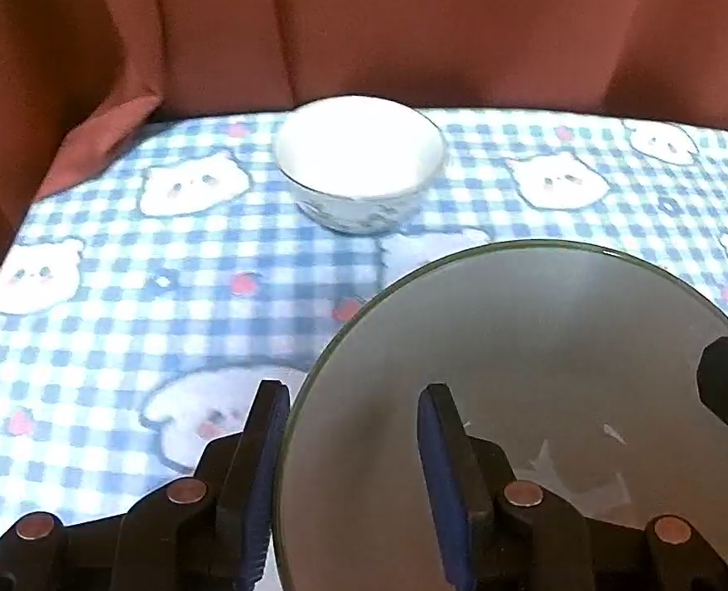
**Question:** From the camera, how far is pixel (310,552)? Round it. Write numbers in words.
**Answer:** Nine centimetres.

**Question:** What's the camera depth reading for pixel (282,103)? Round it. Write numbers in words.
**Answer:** Forty-eight centimetres.

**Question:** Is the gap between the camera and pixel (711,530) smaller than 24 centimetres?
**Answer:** Yes.

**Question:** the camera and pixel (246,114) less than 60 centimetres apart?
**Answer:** Yes.

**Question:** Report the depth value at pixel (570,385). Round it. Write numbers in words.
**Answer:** Thirteen centimetres.

